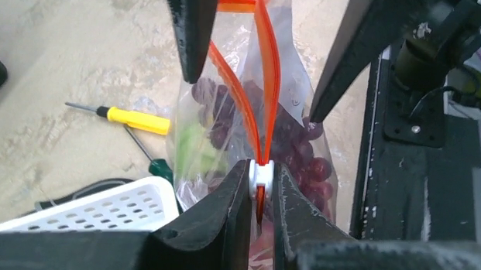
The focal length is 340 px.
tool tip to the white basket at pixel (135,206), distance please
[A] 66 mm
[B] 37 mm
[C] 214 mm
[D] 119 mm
C

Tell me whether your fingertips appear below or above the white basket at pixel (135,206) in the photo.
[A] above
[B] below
A

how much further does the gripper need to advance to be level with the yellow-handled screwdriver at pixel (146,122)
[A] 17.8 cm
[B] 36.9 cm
A

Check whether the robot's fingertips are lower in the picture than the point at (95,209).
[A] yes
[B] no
B

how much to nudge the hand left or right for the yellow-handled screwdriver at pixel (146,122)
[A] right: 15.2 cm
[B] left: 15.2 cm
B

